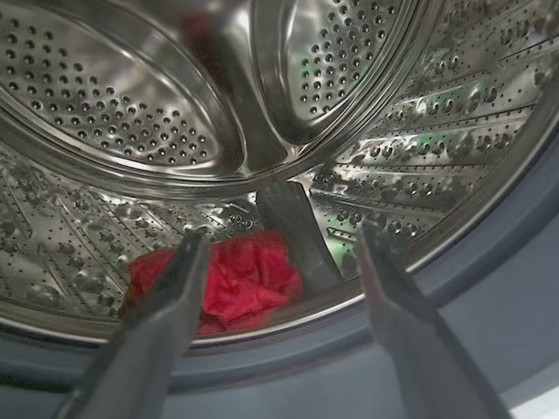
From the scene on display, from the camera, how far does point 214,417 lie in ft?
0.641

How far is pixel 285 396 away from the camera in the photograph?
210 millimetres

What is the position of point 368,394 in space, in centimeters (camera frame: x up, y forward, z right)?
(-10.1, 20.1, 4.9)

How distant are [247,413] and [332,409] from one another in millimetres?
46

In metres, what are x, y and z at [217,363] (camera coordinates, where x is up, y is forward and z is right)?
(-0.095, 0.228, -0.038)

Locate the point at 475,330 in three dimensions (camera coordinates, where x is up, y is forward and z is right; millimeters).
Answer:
(-65, 196, 105)

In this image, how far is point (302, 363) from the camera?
0.744 feet

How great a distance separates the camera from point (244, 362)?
0.754ft

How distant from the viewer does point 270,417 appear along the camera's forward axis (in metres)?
0.199

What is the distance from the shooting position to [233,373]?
0.223m

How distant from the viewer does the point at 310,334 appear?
0.794ft

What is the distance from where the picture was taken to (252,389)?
21.3cm

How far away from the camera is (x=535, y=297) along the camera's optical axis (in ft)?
0.595
